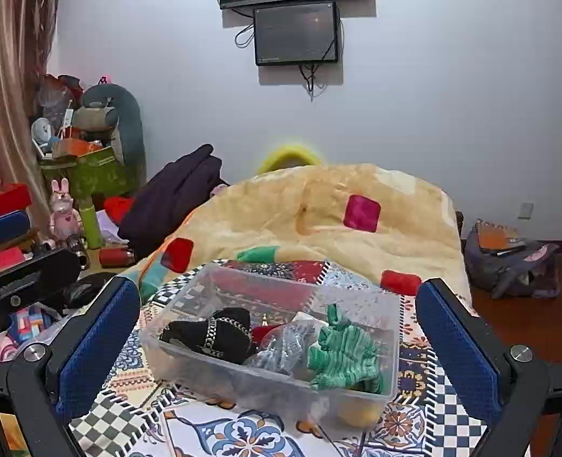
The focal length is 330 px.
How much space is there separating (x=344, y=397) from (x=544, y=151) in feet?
5.634

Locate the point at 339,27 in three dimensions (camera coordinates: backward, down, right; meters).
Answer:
(-1.305, -0.903, 0.274)

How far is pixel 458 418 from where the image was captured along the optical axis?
28.7cm

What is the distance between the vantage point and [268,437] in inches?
11.37

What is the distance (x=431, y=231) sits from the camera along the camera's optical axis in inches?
30.35

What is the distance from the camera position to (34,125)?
159.6 cm

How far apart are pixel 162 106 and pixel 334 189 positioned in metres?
1.338

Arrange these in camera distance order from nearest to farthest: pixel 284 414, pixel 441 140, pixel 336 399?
pixel 336 399, pixel 284 414, pixel 441 140

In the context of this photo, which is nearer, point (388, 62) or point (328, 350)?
point (328, 350)

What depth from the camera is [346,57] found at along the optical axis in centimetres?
137.6

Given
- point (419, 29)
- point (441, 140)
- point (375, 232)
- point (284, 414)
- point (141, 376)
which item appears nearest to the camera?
point (284, 414)

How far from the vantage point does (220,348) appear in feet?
0.998

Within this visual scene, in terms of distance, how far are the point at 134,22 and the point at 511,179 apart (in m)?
2.254

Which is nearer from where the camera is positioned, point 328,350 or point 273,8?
point 328,350

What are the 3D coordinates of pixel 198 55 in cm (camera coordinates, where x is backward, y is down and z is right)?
(-154.3, -89.4, -43.5)

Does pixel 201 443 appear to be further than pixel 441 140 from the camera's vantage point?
No

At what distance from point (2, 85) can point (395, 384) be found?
2155mm

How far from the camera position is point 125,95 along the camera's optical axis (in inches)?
65.50

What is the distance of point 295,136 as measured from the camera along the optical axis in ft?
5.296

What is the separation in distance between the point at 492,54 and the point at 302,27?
35.99 inches

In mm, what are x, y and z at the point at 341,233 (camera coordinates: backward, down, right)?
(-753, 12, 137)

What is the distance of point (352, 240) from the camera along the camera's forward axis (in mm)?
733

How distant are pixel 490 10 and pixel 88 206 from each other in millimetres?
1925
